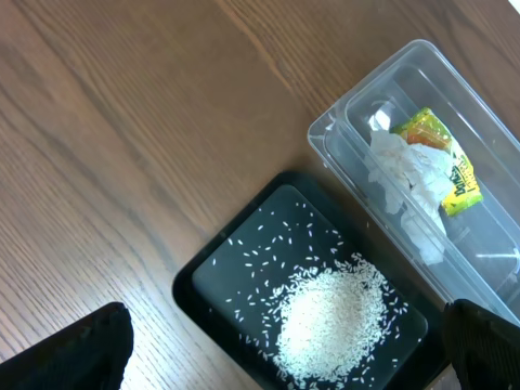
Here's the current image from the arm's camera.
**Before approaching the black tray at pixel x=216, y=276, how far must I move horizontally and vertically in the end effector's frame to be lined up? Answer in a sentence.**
To center the black tray at pixel x=216, y=276 on the tool axis, the gripper moves 7.6cm to the left and 18.1cm down.

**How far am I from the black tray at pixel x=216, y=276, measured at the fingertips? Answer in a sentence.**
The separation between the fingertips and the black tray measures 31.2cm.

